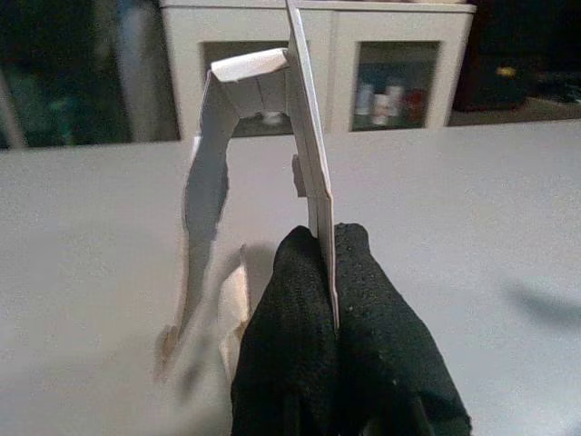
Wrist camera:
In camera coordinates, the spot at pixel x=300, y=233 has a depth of 9 cm.
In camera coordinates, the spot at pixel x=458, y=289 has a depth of 23 cm.
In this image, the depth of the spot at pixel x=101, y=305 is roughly 22 cm.
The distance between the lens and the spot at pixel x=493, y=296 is 23 cm.
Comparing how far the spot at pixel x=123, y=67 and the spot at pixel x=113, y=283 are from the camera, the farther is the spot at pixel x=123, y=67.
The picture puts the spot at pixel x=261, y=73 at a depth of 11 cm.
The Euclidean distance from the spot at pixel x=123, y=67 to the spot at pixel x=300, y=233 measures 112 cm.
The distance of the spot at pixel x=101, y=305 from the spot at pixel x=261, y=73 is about 18 cm.
